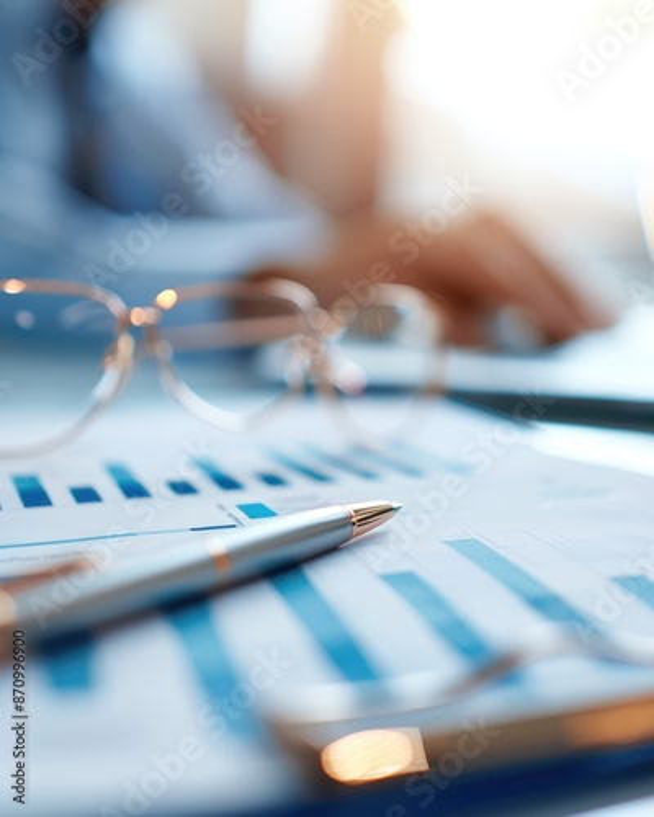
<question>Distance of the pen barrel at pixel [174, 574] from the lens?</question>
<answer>26.6 cm</answer>
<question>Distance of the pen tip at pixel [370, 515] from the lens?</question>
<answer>31.0 cm</answer>
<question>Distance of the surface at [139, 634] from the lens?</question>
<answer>25.7 cm</answer>
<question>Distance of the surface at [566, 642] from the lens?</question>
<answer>25.2 cm</answer>
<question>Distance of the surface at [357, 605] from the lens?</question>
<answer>27.2 cm</answer>
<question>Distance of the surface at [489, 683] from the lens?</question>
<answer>24.2 cm</answer>
